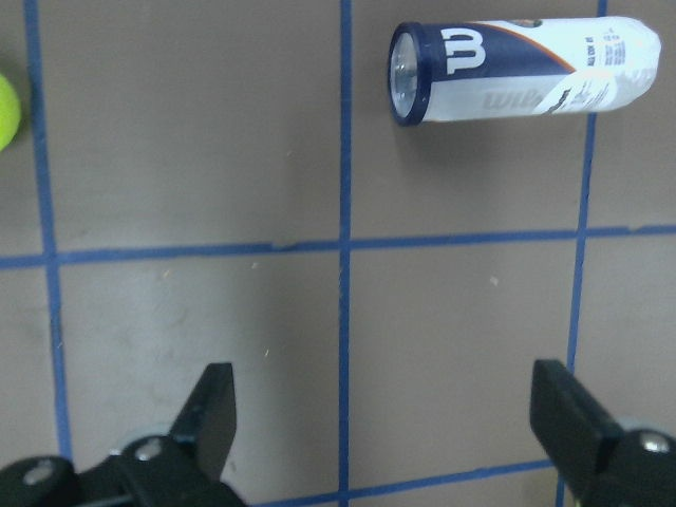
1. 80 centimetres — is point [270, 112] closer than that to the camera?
yes
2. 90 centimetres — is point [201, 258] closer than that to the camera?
yes
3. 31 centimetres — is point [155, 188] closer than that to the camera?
no
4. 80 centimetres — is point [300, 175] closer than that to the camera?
yes
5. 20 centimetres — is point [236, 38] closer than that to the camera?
no
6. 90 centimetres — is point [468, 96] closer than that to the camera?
yes
